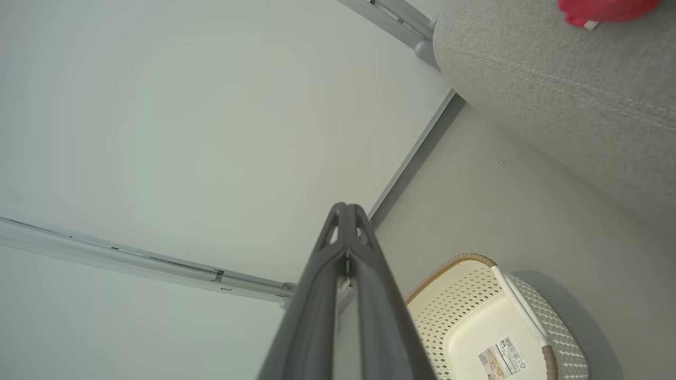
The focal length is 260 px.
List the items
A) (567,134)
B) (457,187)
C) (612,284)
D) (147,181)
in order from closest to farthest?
(567,134)
(612,284)
(457,187)
(147,181)

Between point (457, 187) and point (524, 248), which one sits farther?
point (457, 187)

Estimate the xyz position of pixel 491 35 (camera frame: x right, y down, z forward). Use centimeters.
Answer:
(16.9, -17.0, 27.7)

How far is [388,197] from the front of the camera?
1005 millimetres

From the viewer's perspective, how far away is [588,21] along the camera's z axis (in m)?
0.17

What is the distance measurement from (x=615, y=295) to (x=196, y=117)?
93.3cm

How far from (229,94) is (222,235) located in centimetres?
50.4

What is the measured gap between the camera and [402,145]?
2.644ft

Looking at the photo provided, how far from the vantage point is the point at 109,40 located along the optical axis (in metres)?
0.59

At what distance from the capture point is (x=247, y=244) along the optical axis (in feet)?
3.15

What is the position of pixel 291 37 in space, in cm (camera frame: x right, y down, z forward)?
(-11.2, -37.5, 62.9)

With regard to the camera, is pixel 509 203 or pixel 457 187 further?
pixel 457 187

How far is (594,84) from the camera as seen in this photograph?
17.3cm

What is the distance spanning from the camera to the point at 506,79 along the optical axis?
10.53 inches

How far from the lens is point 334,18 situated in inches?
24.19

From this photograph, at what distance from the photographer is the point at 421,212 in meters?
0.81

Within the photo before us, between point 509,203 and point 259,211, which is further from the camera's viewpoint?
point 259,211

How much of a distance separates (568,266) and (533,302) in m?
0.16

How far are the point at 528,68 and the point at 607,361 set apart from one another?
0.41m

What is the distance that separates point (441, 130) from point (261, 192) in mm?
627

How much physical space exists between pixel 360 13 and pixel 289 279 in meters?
0.97

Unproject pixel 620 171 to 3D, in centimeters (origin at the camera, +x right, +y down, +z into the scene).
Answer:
(21.9, -1.4, 19.0)

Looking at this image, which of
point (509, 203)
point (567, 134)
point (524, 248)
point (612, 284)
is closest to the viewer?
point (567, 134)
